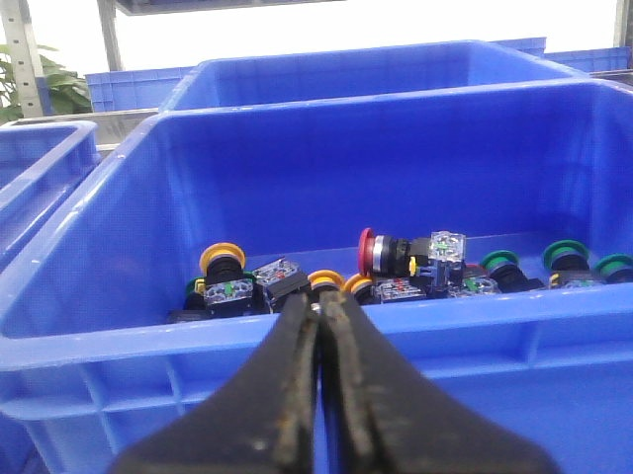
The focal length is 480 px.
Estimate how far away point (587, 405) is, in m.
0.20
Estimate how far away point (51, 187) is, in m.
0.34
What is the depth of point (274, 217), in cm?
49.4
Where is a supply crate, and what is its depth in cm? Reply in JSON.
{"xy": [247, 81], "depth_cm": 74.9}
